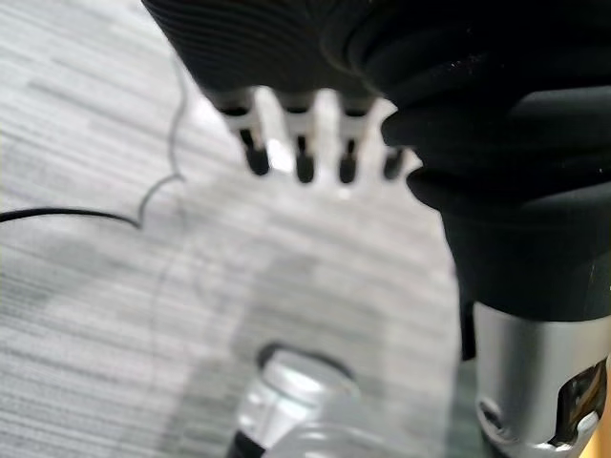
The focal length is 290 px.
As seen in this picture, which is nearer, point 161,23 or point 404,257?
point 161,23

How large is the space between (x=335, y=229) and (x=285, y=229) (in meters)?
0.111

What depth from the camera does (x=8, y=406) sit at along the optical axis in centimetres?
41.0

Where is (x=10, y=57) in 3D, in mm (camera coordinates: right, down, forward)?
(-582, -348, 542)

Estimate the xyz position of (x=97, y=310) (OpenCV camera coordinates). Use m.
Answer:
(-0.355, 0.117, 0.478)

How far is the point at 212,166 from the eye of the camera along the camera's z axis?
600 mm

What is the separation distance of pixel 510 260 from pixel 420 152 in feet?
0.102

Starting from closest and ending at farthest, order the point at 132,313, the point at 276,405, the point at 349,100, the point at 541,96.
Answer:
the point at 541,96 < the point at 349,100 < the point at 276,405 < the point at 132,313

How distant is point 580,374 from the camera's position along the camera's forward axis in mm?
65

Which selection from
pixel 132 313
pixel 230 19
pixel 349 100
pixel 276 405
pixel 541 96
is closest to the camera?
pixel 541 96

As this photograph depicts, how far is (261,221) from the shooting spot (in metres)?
0.599

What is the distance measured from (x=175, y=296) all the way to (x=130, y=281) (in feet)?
0.255

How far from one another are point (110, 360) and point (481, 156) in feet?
1.907

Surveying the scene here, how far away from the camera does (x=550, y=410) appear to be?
7.1 centimetres

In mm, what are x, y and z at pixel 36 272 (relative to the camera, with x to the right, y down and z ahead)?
(-448, 53, 468)

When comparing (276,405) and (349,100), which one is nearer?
(349,100)

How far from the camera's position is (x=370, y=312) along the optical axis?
609mm

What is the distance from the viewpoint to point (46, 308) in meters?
0.458

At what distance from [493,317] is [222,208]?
56.6cm

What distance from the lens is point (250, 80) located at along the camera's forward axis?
0.311ft

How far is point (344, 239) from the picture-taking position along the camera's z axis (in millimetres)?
640

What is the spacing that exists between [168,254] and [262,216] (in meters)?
0.189

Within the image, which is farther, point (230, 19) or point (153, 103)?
point (153, 103)
